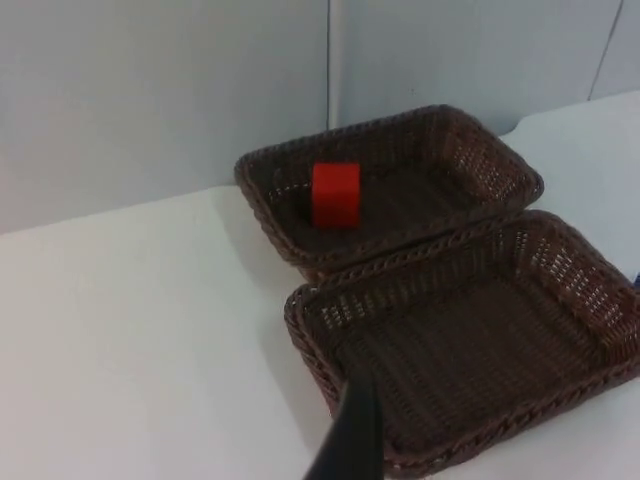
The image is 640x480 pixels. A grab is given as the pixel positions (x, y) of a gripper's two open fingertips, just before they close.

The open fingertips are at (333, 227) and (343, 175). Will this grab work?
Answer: Yes

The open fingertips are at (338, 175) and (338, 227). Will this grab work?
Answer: Yes

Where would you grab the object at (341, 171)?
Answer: [[302, 199], [367, 200]]

